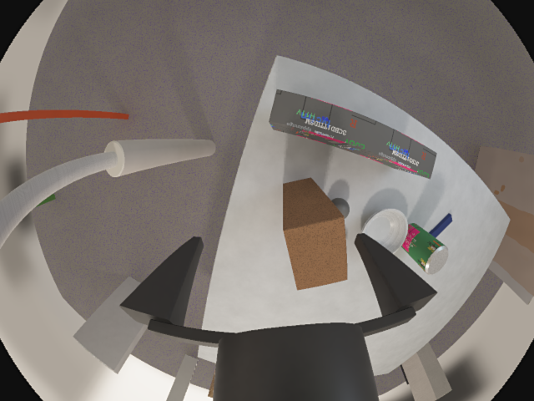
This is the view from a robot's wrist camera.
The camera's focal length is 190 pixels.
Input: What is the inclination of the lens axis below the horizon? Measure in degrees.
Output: 73 deg
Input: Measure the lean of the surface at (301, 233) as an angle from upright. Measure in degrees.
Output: 90 deg
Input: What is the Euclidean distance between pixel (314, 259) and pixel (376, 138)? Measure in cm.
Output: 17 centimetres
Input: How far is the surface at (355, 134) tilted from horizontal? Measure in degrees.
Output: 0 deg
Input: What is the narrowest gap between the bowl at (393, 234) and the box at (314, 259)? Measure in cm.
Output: 9 centimetres
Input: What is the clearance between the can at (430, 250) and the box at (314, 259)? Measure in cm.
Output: 21 centimetres
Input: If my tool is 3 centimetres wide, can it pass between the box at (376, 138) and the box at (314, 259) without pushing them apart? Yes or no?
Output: yes
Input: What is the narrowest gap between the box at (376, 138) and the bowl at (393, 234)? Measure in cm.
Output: 8 centimetres
